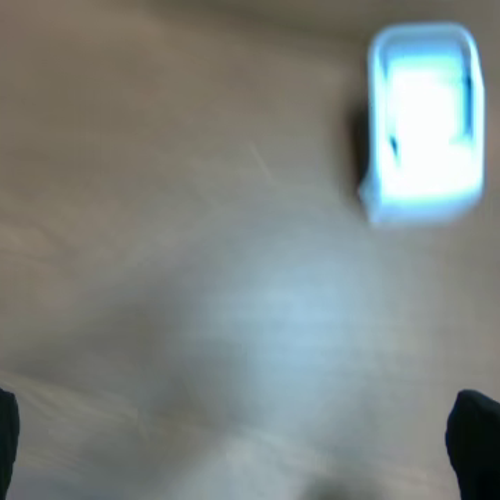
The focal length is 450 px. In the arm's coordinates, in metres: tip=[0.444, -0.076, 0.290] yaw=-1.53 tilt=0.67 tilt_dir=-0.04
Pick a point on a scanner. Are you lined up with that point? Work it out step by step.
Scanner: at (424, 124)
Where the gripper would land if it went straight down: (201, 362)
Error right in the image ≈ 0.171 m
Error up in the image ≈ 0.186 m
Image right, in the arm's axes = (cos(yaw), sin(yaw)) = (cos(-1.53), sin(-1.53)) = (0.041, -0.999)
Image up, in the arm's axes = (-sin(yaw), cos(yaw)) = (0.999, 0.041)
Move = error right · image right + error up · image up = 0.171 · (0.041, -0.999) + 0.186 · (0.999, 0.041) = (0.193, -0.163) m
Goal = tip + move = (0.444, -0.076) + (0.193, -0.163) = (0.637, -0.239) m
Length of the move = √(0.193² + (-0.163)²) = 0.253 m
Lined up (within 0.02 m)? 0.253 ≥ 0.02, so no
